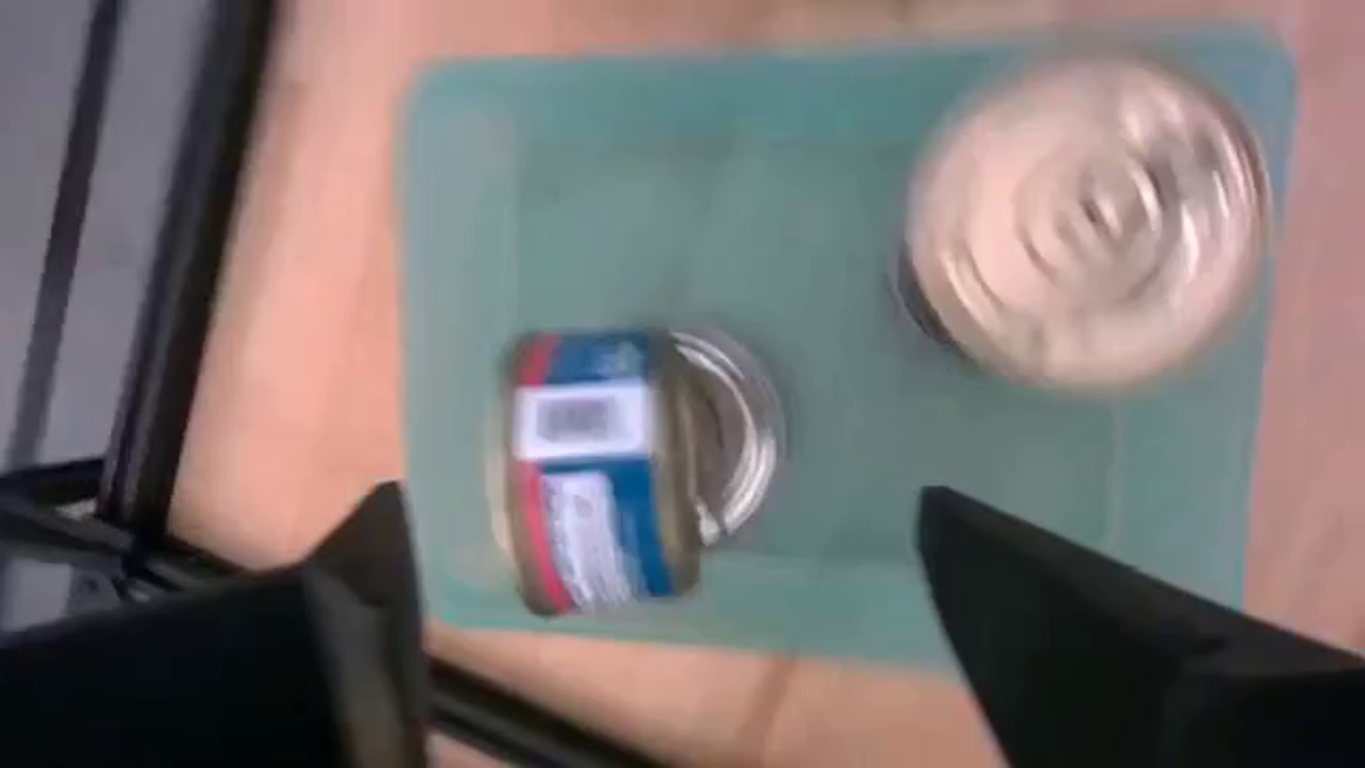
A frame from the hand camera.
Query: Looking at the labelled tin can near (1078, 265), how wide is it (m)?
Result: I'd say 0.094 metres.
